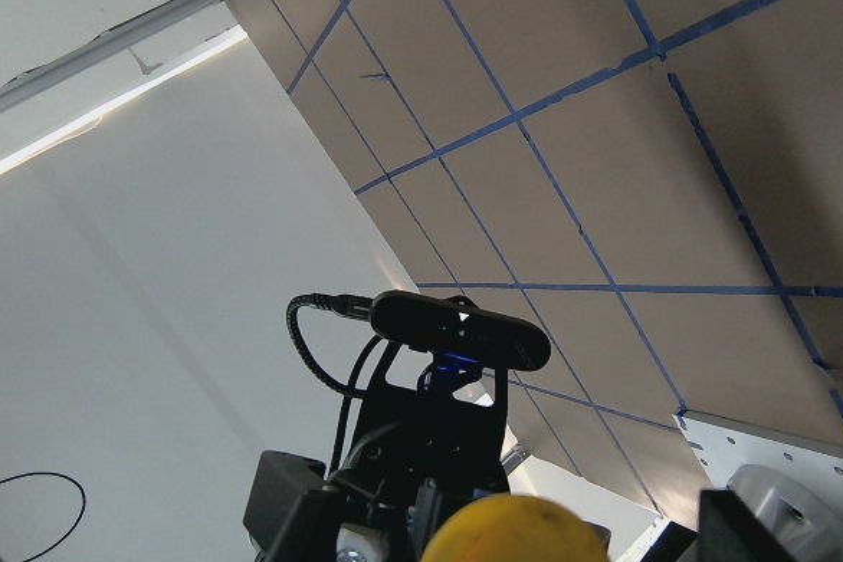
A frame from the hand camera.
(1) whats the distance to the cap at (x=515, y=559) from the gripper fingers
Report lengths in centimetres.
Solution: Roughly 3.5 cm.
